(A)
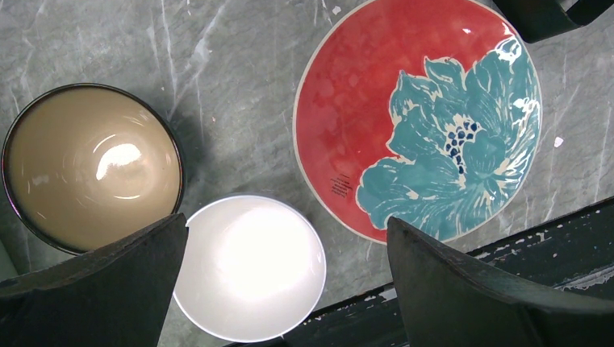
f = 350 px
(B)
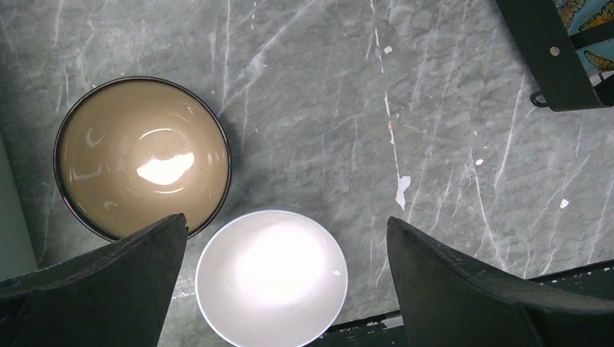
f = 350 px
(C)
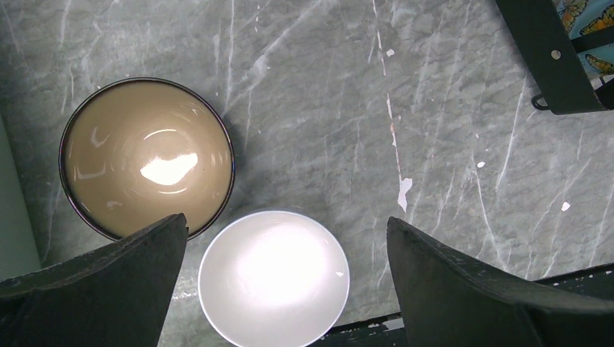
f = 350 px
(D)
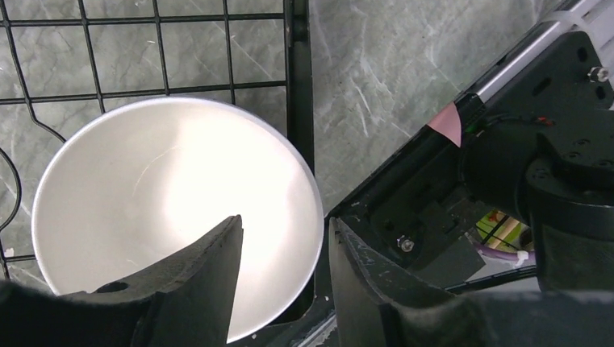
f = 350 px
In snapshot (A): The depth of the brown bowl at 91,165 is 28.2 cm.
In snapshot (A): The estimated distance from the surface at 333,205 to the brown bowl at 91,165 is 20.4 cm.
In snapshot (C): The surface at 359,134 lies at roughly 33.2 cm from the camera.
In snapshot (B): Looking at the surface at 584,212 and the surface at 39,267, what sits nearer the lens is the surface at 39,267.
